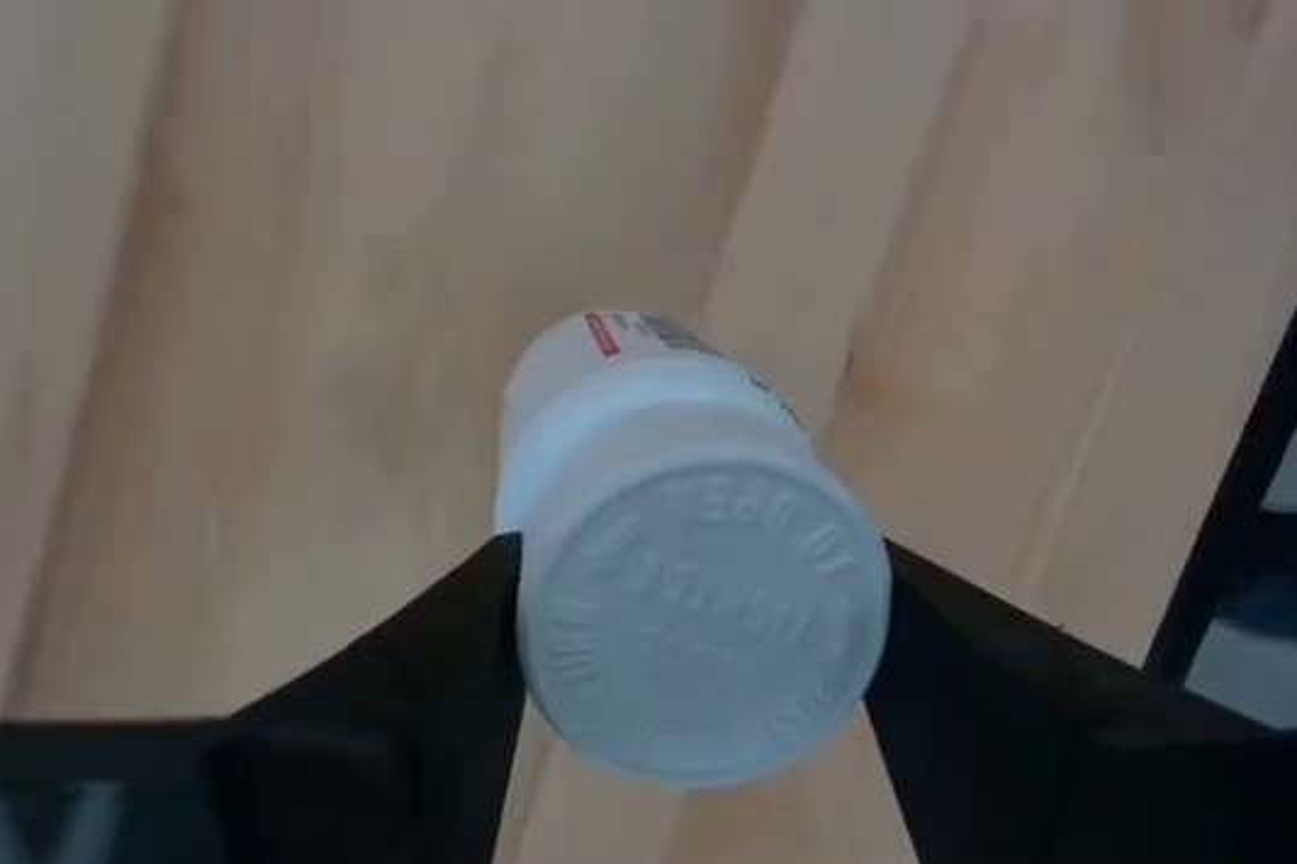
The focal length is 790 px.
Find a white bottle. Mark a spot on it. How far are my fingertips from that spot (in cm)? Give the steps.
Where the fingertips would meet: at (699, 583), depth ≈ 11.0 cm
White bottle: at (680, 573), depth ≈ 8.6 cm
Forward = object depth − fingertip depth = 8.6 − 11.0 = -2.4 cm
Right of the fingertips ≈ -0.4 cm
Down from the fingertips ≈ -0.5 cm
Total distance = √(forward² + right² + down²) = √((-2.4)² + (-0.4)² + (-0.5)²) = 2.5 cm
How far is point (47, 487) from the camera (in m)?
0.19
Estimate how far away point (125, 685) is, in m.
0.20
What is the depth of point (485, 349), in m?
0.20
